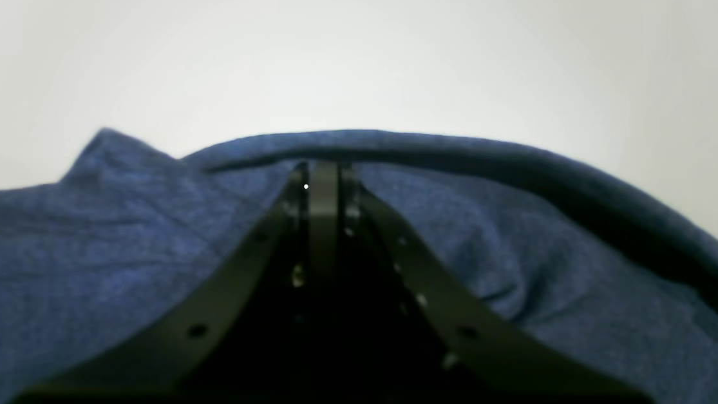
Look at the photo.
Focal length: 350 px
Depth estimate for the spot at (x=655, y=163), please. Answer in meters. Format: JSON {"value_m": 0.15}
Looking at this photo, is the t-shirt @ (x=100, y=275) or the table @ (x=353, y=56) farther from where the picture was taken? Format: JSON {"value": "table"}
Distance between the t-shirt @ (x=100, y=275) and the spot at (x=113, y=13) please
Answer in meters. Format: JSON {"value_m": 0.10}
what depth is the spot at (x=305, y=92) at
Answer in meters. Format: JSON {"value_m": 0.14}
How far does the camera sit from the spot at (x=113, y=13)? Answer in meters. Format: JSON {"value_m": 0.14}
Is the spot at (x=456, y=259) located more distant from the camera compared to the spot at (x=330, y=78)? Format: JSON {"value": false}
How far away from the viewer does the spot at (x=110, y=287) sit? Answer in meters. Format: JSON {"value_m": 0.11}
Estimate how far the spot at (x=330, y=78) lies from the spot at (x=456, y=259) in the physical scene. Answer in meters. Format: JSON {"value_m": 0.09}
